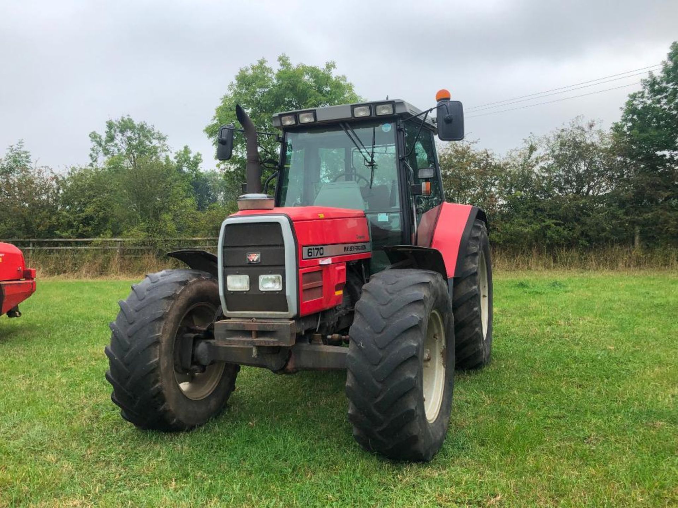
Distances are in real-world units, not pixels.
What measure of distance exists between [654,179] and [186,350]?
48.2ft

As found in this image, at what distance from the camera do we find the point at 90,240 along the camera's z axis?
1647 cm

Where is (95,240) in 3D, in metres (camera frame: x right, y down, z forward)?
(-7.87, -0.44, 16.38)

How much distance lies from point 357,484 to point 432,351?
110cm

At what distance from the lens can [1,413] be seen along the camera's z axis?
385cm

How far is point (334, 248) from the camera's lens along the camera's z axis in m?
3.46

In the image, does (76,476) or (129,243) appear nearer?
(76,476)

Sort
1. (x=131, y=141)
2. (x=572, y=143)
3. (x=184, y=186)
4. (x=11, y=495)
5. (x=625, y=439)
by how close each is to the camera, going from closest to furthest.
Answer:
(x=11, y=495) < (x=625, y=439) < (x=572, y=143) < (x=184, y=186) < (x=131, y=141)

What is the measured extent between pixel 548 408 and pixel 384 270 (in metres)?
1.67

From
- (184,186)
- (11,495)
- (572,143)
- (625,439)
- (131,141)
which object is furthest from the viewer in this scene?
(131,141)

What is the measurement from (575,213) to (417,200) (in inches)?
454

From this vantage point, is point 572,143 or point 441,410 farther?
point 572,143

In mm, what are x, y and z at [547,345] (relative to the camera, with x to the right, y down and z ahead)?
(2333, 1028, 5664)

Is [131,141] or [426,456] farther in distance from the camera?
[131,141]

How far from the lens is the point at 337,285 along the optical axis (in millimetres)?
3516

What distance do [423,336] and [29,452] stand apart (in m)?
2.56

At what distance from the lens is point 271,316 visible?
10.1 feet

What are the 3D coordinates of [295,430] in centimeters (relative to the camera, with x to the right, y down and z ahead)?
(-29, 119, 343)

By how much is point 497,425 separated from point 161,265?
46.2ft

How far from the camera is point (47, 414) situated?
380 cm

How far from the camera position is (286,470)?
287cm

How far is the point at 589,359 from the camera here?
5012 mm

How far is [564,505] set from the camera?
2441mm
